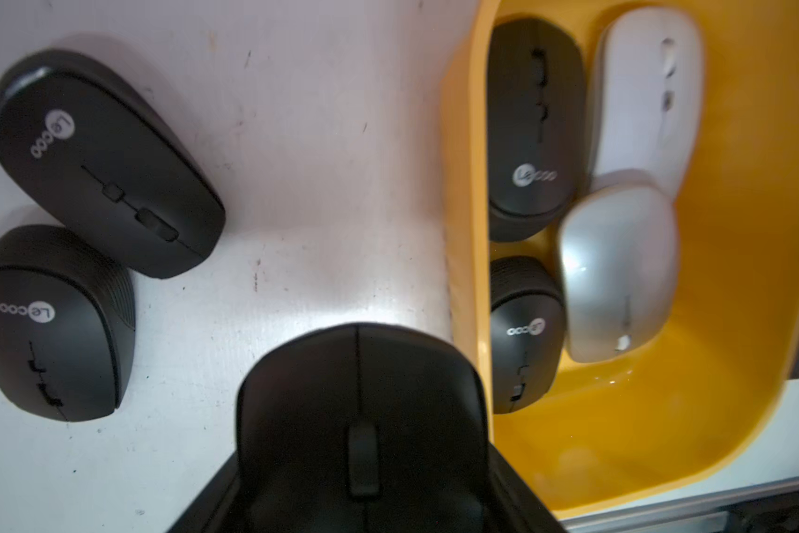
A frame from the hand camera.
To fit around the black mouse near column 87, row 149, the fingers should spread 2.3 inches.
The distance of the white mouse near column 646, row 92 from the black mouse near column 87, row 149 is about 9.8 inches.
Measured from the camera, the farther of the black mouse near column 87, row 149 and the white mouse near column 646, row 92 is the white mouse.
